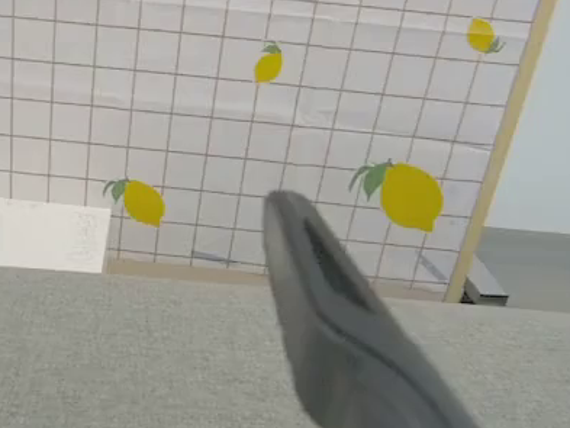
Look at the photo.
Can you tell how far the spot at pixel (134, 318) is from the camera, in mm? 364mm from the camera.
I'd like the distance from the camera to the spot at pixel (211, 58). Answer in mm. It's 823mm away.
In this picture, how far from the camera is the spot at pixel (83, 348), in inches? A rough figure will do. Close to 13in.
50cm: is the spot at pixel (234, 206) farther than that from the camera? yes
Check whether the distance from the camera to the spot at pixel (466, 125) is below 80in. yes
